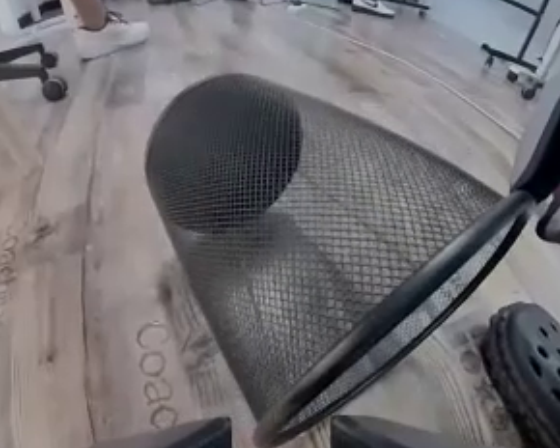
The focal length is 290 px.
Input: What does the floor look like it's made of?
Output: Wood or wood-look planks
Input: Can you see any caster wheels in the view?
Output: Yes, several
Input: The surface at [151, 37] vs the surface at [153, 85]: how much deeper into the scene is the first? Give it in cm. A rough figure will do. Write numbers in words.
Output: thirty-three centimetres
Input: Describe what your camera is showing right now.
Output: A black mesh wastebasket lies on its side on a wood-look floor printed with lettering, with a black perforated shoe to the right and wheeled furniture legs and a person's light-coloured shoe in the background.
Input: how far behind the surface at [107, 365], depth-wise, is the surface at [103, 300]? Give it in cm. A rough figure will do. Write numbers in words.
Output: five centimetres
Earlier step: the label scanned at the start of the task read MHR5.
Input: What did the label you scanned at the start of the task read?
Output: The label read MHR5.
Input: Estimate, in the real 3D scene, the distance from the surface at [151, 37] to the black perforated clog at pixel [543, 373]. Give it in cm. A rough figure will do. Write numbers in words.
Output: one hundred forty-two centimetres
